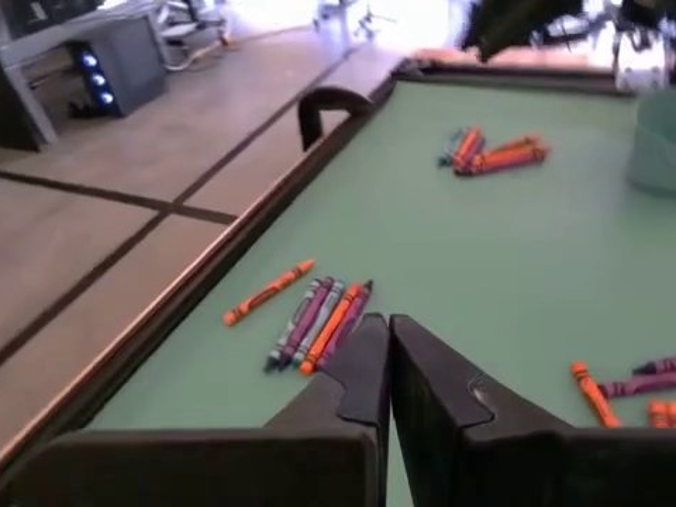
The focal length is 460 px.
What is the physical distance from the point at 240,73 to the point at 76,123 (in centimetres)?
120.3

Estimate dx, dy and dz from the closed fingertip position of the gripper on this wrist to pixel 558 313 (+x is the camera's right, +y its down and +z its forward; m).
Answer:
(0.150, 0.024, 0.221)

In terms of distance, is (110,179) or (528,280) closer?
(528,280)

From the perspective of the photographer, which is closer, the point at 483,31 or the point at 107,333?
the point at 483,31

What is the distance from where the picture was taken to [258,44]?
4.03 m

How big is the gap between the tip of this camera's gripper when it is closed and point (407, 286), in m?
0.27

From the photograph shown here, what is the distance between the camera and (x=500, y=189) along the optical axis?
45.9 centimetres

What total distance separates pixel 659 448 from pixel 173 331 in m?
0.39

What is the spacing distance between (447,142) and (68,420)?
0.47m

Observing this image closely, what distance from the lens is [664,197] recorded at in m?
0.40

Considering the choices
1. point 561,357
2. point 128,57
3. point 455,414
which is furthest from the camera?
point 128,57

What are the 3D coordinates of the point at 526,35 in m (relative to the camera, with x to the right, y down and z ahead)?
(0.142, -0.165, 0.342)

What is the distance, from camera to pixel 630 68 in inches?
21.77

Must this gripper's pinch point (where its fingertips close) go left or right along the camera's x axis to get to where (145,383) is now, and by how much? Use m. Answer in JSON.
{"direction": "left", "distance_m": 0.160}

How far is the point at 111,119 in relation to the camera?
10.300 ft

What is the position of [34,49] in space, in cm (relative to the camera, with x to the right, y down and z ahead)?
(-174.6, -117.2, 264.0)

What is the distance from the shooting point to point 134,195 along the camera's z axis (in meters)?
2.24

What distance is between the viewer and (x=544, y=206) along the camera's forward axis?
425 mm

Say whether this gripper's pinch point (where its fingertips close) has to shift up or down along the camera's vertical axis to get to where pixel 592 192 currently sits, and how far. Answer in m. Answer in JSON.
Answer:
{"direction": "up", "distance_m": 0.078}

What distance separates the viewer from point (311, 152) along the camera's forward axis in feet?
1.84

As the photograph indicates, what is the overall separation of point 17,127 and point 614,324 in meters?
3.38

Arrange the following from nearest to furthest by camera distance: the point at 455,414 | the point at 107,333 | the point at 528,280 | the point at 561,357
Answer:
the point at 455,414 < the point at 561,357 < the point at 528,280 < the point at 107,333

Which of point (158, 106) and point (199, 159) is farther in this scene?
point (158, 106)

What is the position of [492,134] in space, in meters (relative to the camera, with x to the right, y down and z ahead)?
(0.185, -0.142, 0.544)

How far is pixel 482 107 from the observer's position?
604 mm

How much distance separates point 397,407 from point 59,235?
2353mm

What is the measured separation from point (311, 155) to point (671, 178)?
36.7 cm
